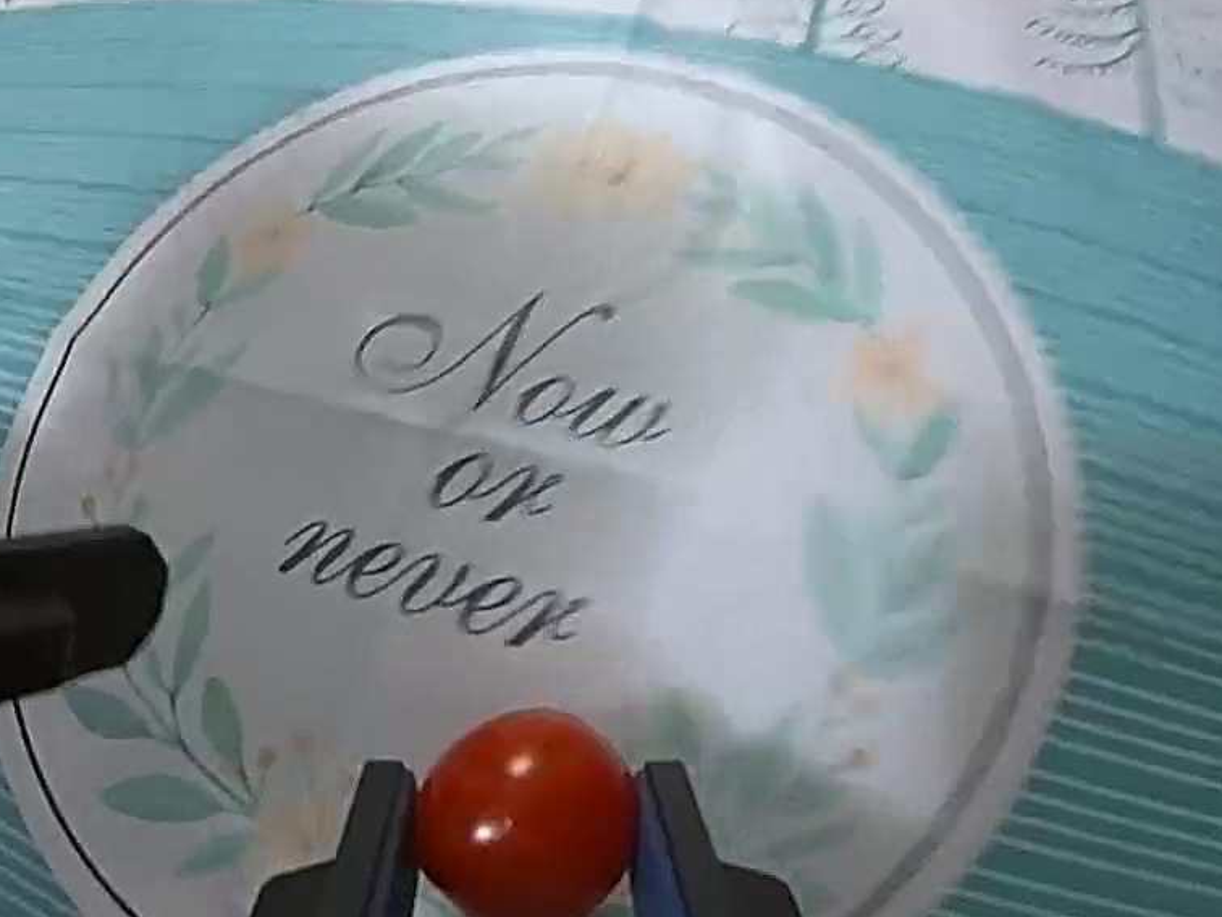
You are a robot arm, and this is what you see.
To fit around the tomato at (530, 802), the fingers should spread 26 mm.
